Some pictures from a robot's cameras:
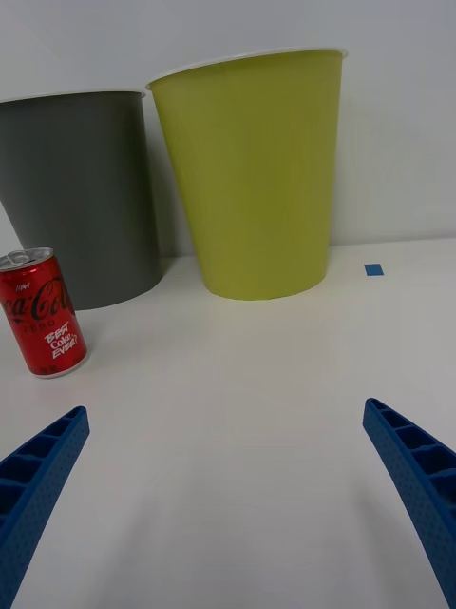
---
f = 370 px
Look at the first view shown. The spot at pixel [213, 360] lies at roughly 32.4 centimeters from the camera.
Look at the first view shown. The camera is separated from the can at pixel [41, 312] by 30.1 centimeters.
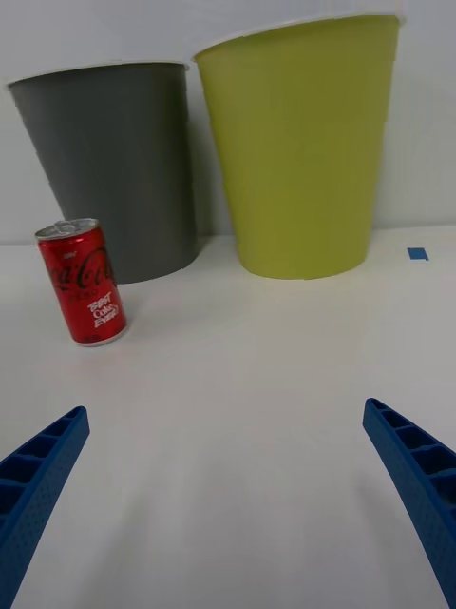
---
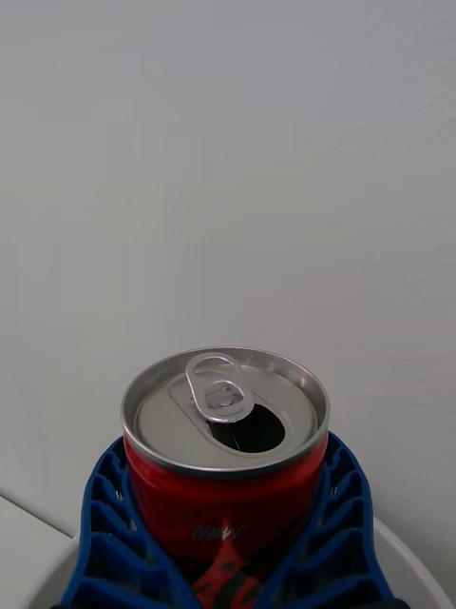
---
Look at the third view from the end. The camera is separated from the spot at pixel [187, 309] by 42.2 centimeters.
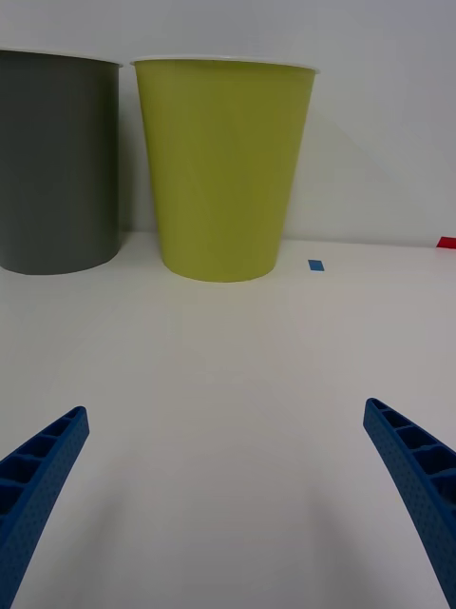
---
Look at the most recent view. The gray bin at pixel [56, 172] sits 39.6 centimeters from the camera.
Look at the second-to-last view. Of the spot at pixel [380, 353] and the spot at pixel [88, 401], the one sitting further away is the spot at pixel [88, 401].
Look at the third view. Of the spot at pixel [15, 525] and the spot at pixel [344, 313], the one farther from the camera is the spot at pixel [15, 525].
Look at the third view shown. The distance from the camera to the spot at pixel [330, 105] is 15.9 centimeters.
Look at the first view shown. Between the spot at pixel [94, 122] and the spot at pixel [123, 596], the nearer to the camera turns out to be the spot at pixel [123, 596].
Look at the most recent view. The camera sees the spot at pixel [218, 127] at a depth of 35.9 centimeters.
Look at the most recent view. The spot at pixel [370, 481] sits 22.4 centimeters from the camera.
